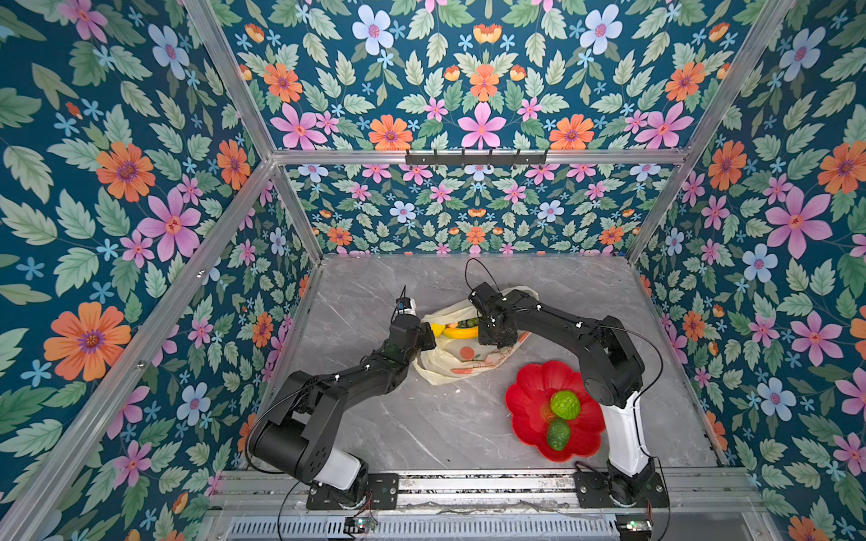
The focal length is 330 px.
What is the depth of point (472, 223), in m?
1.165
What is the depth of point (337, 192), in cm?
105.2
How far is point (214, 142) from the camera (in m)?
0.769
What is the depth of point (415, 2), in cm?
68.7
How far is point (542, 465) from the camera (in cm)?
79.1
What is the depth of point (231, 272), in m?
0.827
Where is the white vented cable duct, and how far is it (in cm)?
(501, 528), 71.6 cm
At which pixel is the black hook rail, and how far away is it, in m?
(519, 158), 0.933 m
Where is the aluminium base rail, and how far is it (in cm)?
(532, 494), 75.4 cm
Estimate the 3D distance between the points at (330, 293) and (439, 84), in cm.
72.0
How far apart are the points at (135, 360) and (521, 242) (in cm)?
106.4
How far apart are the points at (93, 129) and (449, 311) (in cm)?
77.3
